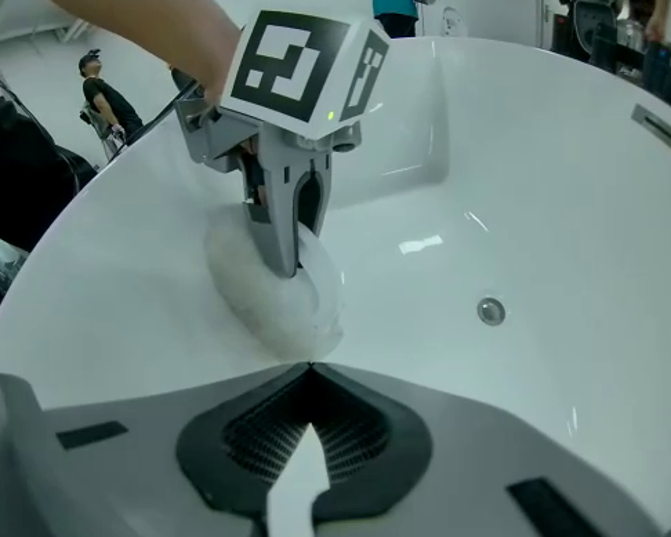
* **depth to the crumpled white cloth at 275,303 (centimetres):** 18.2
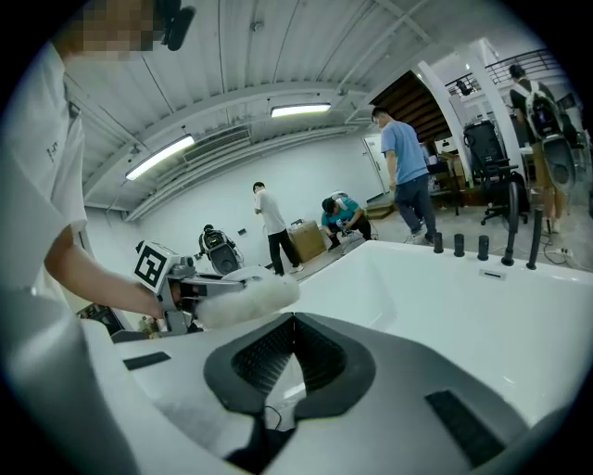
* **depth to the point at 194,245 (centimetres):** 258.8
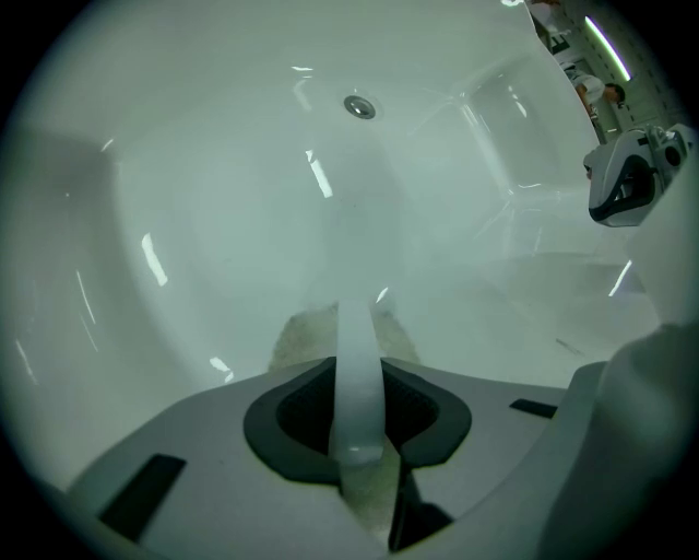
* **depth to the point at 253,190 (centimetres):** 17.7
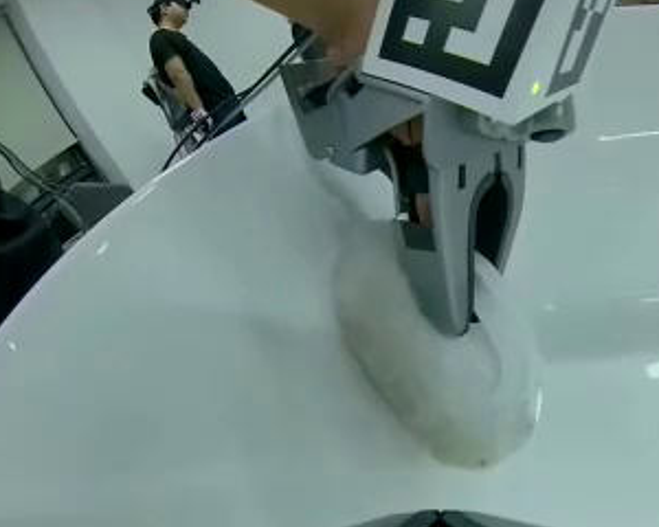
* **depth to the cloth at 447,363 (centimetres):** 17.8
